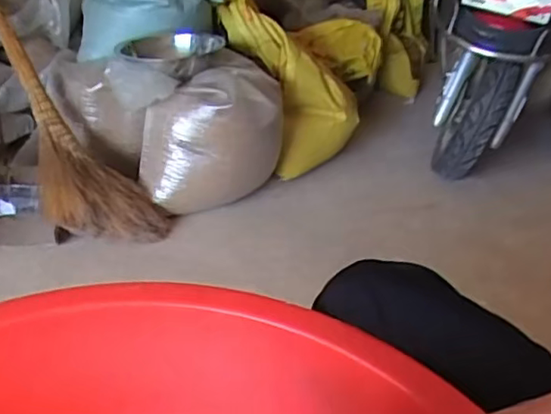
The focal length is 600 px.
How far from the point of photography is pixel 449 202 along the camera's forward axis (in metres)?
1.804

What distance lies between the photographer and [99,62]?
1.621 meters

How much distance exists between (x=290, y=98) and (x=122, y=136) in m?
0.524

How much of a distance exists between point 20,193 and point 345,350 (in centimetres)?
130.4

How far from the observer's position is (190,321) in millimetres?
489

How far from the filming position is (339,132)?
192.3 centimetres

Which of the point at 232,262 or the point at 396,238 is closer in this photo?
the point at 232,262

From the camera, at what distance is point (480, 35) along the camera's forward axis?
167.4 centimetres

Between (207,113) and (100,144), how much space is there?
0.378m

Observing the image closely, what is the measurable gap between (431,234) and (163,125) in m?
0.753

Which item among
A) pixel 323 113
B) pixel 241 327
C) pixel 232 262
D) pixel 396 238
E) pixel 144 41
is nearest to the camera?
pixel 241 327

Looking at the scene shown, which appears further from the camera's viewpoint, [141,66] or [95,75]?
[95,75]

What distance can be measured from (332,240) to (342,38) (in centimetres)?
107.5

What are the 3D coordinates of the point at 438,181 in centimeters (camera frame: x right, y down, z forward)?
(49.5, -7.8, 190.6)

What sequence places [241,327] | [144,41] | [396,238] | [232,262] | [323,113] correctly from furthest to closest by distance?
[323,113] → [144,41] → [396,238] → [232,262] → [241,327]

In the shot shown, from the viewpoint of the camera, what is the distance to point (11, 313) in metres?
0.456

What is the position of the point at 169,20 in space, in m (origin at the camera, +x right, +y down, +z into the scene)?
(-0.306, -0.538, 1.712)

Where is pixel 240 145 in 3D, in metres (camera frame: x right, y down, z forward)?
(-0.091, -0.155, 1.523)

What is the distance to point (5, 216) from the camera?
58.02 inches

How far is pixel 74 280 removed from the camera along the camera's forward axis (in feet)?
4.296

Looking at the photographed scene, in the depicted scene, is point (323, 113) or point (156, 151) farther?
point (323, 113)

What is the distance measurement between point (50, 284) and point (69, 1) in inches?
37.29

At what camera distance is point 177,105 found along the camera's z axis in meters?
1.537
